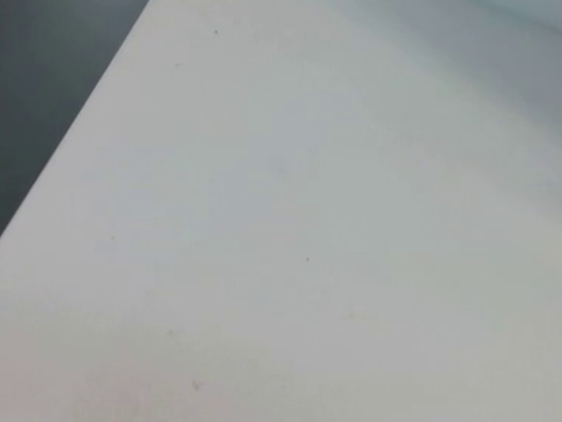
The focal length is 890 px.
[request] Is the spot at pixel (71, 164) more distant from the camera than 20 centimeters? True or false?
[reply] true
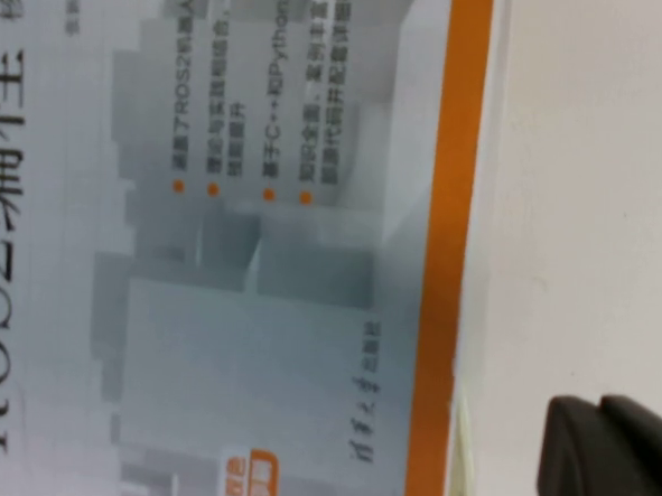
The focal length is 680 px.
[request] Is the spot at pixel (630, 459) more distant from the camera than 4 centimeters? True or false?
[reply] true
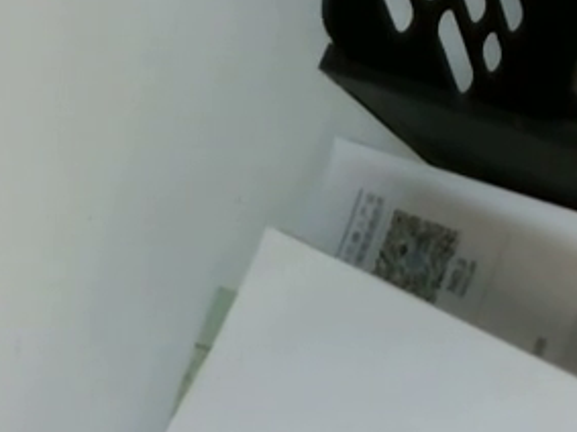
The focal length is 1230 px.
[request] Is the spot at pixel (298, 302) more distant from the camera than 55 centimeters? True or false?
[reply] false
